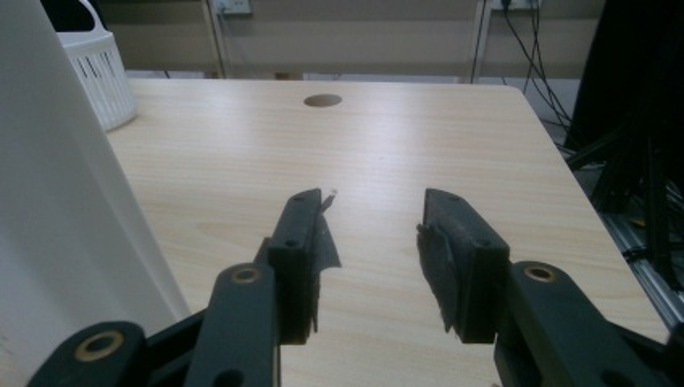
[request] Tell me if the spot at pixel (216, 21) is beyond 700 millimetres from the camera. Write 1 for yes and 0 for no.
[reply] 1
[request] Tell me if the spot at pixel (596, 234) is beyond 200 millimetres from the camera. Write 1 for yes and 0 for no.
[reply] 1
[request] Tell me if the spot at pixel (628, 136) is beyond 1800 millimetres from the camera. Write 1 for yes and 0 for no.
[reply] 0
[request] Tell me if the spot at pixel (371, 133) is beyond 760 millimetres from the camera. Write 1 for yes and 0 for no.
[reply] 0
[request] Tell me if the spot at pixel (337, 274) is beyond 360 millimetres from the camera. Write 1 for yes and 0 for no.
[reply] 0
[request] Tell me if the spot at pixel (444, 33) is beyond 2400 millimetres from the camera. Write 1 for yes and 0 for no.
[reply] 0
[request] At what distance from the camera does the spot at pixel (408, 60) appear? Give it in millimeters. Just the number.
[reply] 1587
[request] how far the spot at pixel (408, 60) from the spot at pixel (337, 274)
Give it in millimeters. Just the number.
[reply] 1552
